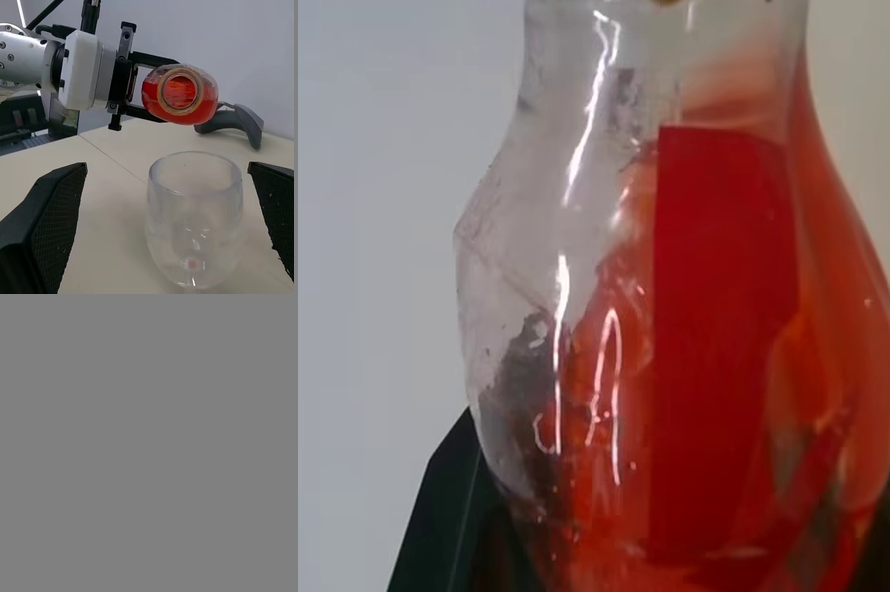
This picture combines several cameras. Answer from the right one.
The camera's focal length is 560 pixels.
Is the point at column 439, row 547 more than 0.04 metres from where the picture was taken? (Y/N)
Y

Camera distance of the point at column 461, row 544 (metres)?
0.059 metres

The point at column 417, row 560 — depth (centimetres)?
5.8 centimetres

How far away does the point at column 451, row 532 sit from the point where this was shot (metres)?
0.060 metres

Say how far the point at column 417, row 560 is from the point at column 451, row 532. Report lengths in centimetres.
0.4 centimetres

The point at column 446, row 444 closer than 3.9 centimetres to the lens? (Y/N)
N

